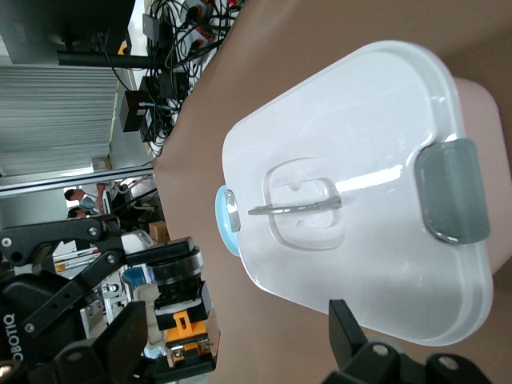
How far apart are the jaw tips and the spot near column 183, row 324? Use mm. Roughly is fine. Digits only.
99
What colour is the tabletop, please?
Brown
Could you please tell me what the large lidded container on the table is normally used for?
It is normally used for storing and carrying things.
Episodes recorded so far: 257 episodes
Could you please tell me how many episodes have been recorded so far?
257 episodes
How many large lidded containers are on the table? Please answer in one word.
One
